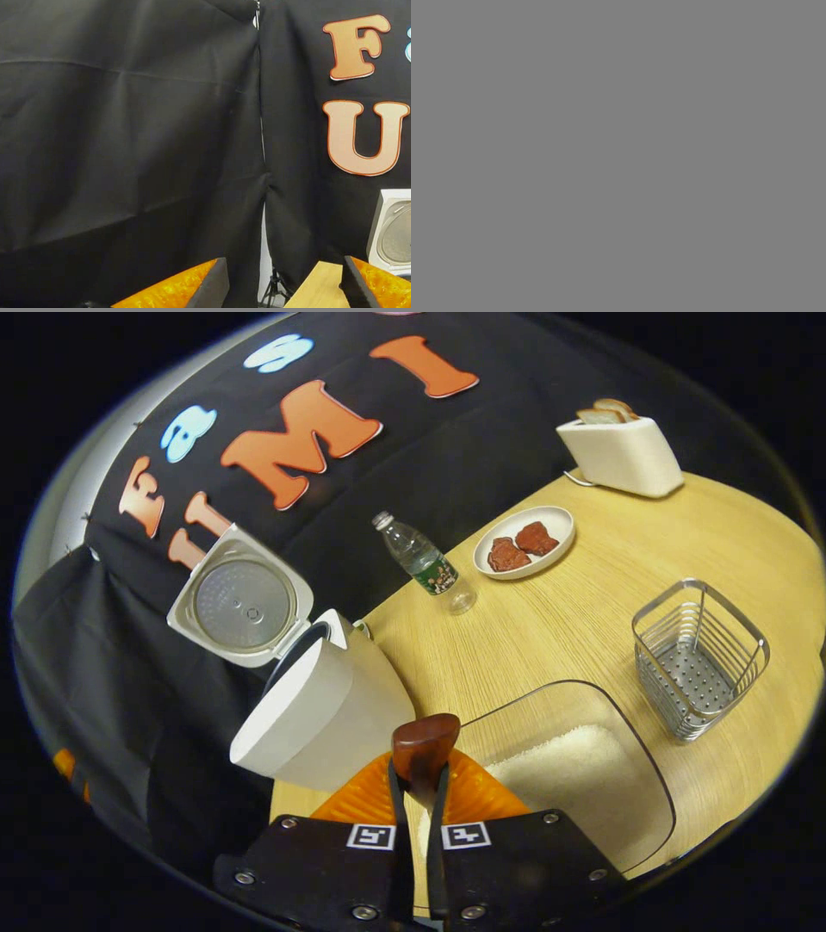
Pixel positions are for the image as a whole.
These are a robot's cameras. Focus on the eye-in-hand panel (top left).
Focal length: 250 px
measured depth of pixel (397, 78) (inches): 24.1
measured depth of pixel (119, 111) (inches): 22.0
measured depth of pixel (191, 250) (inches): 29.0
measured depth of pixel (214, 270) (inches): 5.2
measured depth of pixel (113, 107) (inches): 21.5
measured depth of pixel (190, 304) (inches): 3.7
